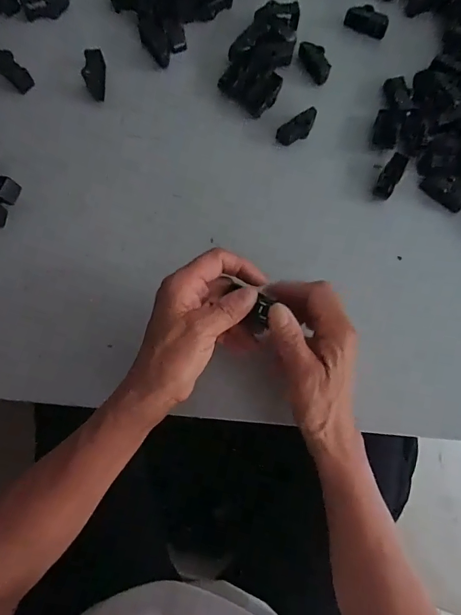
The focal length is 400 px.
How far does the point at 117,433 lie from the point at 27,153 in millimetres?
301

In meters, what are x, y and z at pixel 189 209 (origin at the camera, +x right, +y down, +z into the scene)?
(-0.042, -0.101, 0.417)

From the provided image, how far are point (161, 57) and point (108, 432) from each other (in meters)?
0.382

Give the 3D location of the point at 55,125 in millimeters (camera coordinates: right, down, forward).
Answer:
(-180, -187, 418)

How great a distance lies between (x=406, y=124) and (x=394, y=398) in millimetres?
276

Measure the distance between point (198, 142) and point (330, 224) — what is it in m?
0.162

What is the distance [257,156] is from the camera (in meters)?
0.424

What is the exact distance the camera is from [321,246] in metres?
0.430

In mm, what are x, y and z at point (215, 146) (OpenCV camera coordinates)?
(-15, -167, 421)

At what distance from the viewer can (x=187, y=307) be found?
0.928 feet

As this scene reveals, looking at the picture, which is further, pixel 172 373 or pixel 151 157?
pixel 151 157

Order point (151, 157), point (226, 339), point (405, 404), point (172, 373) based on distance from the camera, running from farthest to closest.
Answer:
point (151, 157) > point (405, 404) > point (226, 339) > point (172, 373)

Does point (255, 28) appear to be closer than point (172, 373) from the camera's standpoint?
No

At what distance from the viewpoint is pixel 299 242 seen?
43.3 cm

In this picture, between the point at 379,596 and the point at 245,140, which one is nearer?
the point at 379,596

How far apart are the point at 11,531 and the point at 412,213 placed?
0.438 metres

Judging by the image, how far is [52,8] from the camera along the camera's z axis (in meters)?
0.449

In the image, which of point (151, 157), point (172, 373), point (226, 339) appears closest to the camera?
point (172, 373)

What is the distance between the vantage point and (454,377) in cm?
36.4

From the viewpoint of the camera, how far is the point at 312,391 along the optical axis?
278mm

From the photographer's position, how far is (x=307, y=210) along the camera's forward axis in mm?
431

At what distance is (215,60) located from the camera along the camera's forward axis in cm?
43.7

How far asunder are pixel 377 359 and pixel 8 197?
0.392 meters
